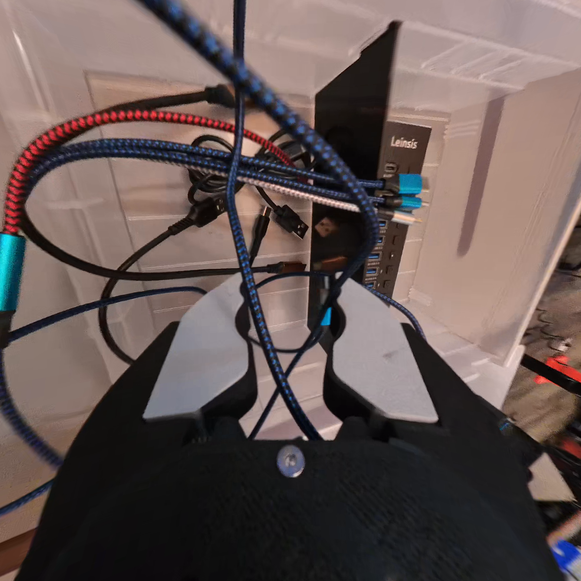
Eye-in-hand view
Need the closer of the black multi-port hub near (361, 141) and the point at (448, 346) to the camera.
black multi-port hub near (361, 141)
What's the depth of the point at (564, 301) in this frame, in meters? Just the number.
1.961
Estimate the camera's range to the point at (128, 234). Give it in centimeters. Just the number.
16.1
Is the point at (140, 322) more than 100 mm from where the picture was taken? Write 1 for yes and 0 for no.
1
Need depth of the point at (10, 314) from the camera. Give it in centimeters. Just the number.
8.3
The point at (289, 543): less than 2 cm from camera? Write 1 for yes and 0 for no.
0
